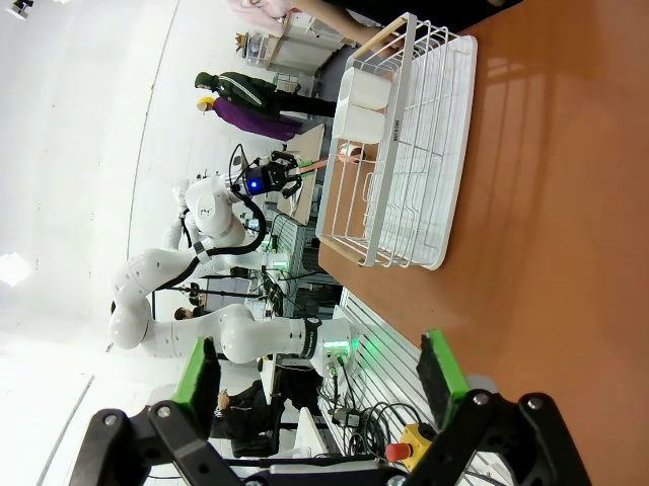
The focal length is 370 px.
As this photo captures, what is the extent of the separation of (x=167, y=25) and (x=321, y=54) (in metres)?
1.840

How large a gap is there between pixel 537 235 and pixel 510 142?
15.2cm

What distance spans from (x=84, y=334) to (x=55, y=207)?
1.583 metres

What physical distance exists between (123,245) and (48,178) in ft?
4.121

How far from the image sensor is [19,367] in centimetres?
272.9

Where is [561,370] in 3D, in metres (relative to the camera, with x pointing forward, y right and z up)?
(0.342, 0.269, -0.137)

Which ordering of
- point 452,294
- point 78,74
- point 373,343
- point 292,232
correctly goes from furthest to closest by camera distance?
point 78,74, point 292,232, point 373,343, point 452,294

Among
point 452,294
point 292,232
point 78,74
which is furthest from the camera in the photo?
point 78,74

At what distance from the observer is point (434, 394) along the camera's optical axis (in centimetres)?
13.8

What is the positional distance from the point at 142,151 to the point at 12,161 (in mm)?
1753

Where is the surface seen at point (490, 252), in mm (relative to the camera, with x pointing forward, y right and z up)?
(501, 242, -4)

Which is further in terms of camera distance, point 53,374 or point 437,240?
point 53,374

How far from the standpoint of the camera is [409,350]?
839 mm

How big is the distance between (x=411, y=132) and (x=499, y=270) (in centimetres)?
42.7

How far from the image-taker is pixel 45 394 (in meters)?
2.524

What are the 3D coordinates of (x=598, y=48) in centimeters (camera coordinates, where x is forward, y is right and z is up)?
(30.3, 33.0, 24.4)

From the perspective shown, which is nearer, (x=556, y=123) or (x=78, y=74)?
(x=556, y=123)

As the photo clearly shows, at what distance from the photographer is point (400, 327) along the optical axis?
733 millimetres

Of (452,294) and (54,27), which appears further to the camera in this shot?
(54,27)

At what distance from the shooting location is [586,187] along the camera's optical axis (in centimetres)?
34.0

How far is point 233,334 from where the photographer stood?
0.976 metres

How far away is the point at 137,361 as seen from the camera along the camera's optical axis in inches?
137.84

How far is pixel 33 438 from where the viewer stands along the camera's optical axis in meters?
1.944
